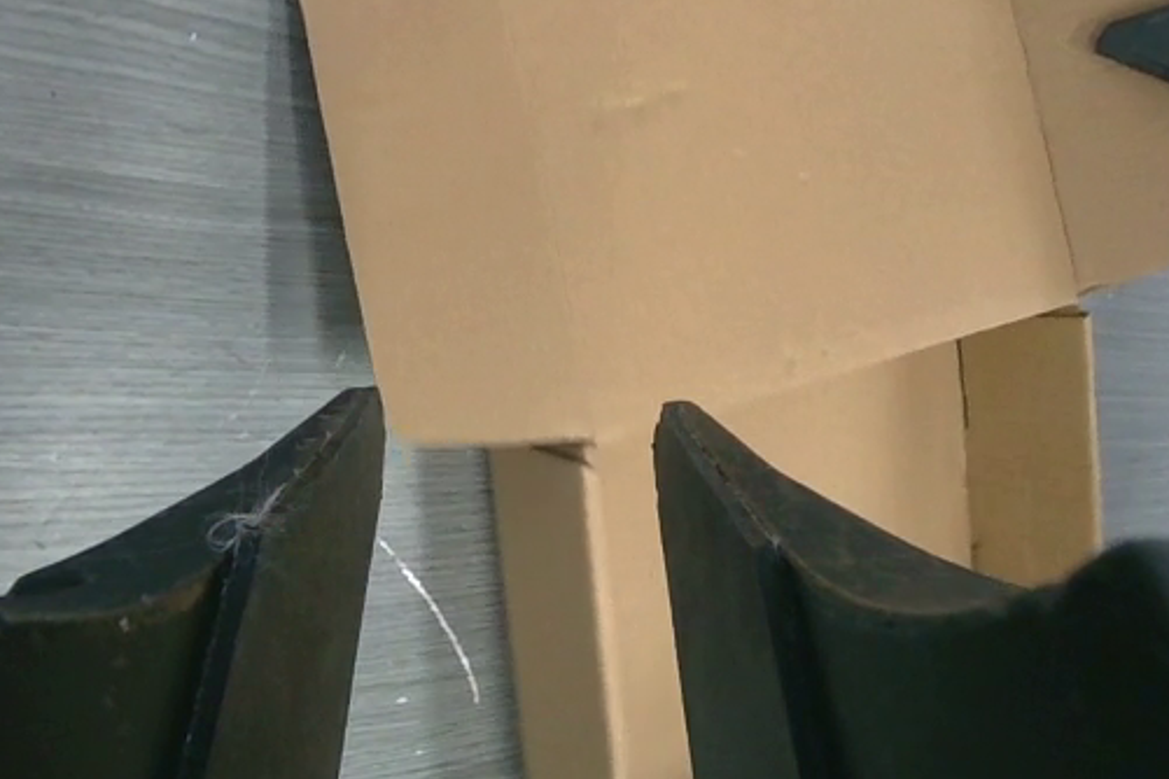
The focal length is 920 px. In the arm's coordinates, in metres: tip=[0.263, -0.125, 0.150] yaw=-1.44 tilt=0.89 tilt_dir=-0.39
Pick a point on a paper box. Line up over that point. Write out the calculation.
Paper box: at (701, 59)
Going straight down, the gripper lands at: (268, 297)
Offset right in the picture ≈ 0.135 m
Offset up in the picture ≈ 0.073 m
Picture right, in the arm's axes = (cos(yaw), sin(yaw)) = (cos(-1.44), sin(-1.44)) = (0.130, -0.991)
Picture up, in the arm's axes = (-sin(yaw), cos(yaw)) = (0.991, 0.130)
Move = offset right × picture right + offset up × picture up = 0.135 × (0.130, -0.991) + 0.073 × (0.991, 0.130) = (0.090, -0.124) m
Goal = tip + move = (0.263, -0.125) + (0.090, -0.124) = (0.353, -0.249) m
Distance to move = √(0.090² + (-0.124)²) = 0.153 m
Lined up already (within 0.02 m)? 0.153 ≥ 0.02, so no
